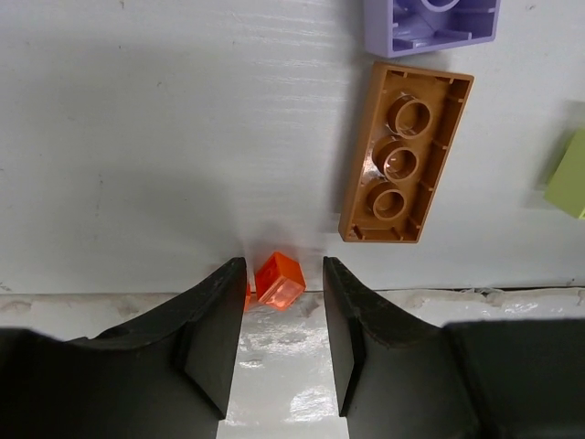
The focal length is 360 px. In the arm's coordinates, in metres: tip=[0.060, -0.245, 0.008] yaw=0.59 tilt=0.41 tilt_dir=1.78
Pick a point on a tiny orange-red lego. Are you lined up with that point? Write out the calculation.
Tiny orange-red lego: at (280, 280)
Where the gripper would land: (281, 263)
Gap right in the image ≈ -0.002 m
Gap up in the image ≈ -0.001 m
Image right, in the arm's axes = (cos(yaw), sin(yaw)) = (cos(0.59), sin(0.59)) = (0.831, 0.556)
Image up, in the arm's axes = (-sin(yaw), cos(yaw)) = (-0.556, 0.831)
Move = gap right * image right + gap up * image up = -0.002 * (0.831, 0.556) + (-0.001) * (-0.556, 0.831) = (-0.001, -0.002) m
Goal = tip + move = (0.060, -0.245) + (-0.001, -0.002) = (0.059, -0.247) m
Distance to move = sqrt((-0.001)^2 + (-0.002)^2) = 0.002 m
Lined up (within 0.02 m)? 0.002 < 0.02, so yes
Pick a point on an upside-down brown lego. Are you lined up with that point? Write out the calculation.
Upside-down brown lego: at (402, 155)
Where the gripper would land: (281, 263)
Gap right in the image ≈ 0.044 m
Gap up in the image ≈ 0.046 m
Image right, in the arm's axes = (cos(yaw), sin(yaw)) = (cos(0.59), sin(0.59)) = (0.831, 0.556)
Image up, in the arm's axes = (-sin(yaw), cos(yaw)) = (-0.556, 0.831)
Move = gap right * image right + gap up * image up = 0.044 * (0.831, 0.556) + 0.046 * (-0.556, 0.831) = (0.011, 0.063) m
Goal = tip + move = (0.060, -0.245) + (0.011, 0.063) = (0.071, -0.182) m
Distance to move = sqrt(0.011^2 + 0.063^2) = 0.064 m
Lined up (within 0.02 m)? 0.064 >= 0.02, so no
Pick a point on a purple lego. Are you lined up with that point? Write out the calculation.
Purple lego: at (431, 23)
Where the gripper would land: (281, 263)
Gap right in the image ≈ 0.045 m
Gap up in the image ≈ 0.088 m
Image right, in the arm's axes = (cos(yaw), sin(yaw)) = (cos(0.59), sin(0.59)) = (0.831, 0.556)
Image up, in the arm's axes = (-sin(yaw), cos(yaw)) = (-0.556, 0.831)
Move = gap right * image right + gap up * image up = 0.045 * (0.831, 0.556) + 0.088 * (-0.556, 0.831) = (-0.012, 0.098) m
Goal = tip + move = (0.060, -0.245) + (-0.012, 0.098) = (0.048, -0.147) m
Distance to move = sqrt((-0.012)^2 + 0.098^2) = 0.099 m
Lined up (within 0.02 m)? 0.099 >= 0.02, so no
